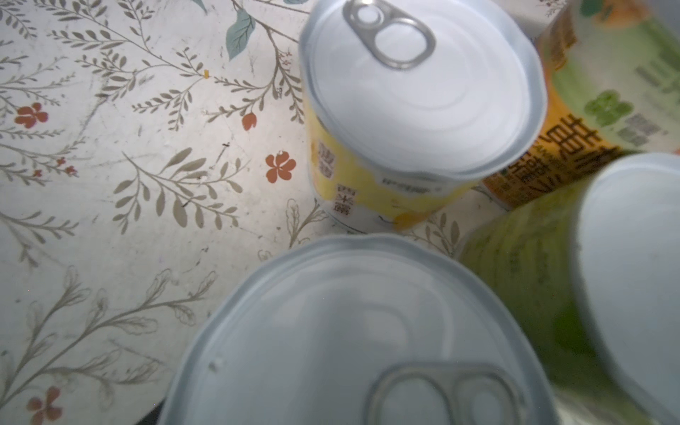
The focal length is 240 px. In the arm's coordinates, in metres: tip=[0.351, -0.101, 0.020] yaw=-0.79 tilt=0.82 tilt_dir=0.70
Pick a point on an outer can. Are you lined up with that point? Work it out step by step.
Outer can: at (607, 46)
Going straight down, the gripper lands at: (336, 347)
Error right in the image ≈ 0.073 m
Error up in the image ≈ 0.081 m
Image right, in the arm's axes = (cos(yaw), sin(yaw)) = (cos(-0.79), sin(-0.79)) = (0.704, -0.710)
Image up, in the arm's axes = (-sin(yaw), cos(yaw)) = (0.710, 0.704)
Move = error right × image right + error up × image up = 0.073 × (0.704, -0.710) + 0.081 × (0.710, 0.704) = (0.109, 0.005) m
Target = tip + move = (0.351, -0.101) + (0.109, 0.005) = (0.460, -0.096) m
Length of the move = √(0.109² + 0.005²) = 0.109 m
Lined up (within 0.02 m)? 0.109 ≥ 0.02, so no
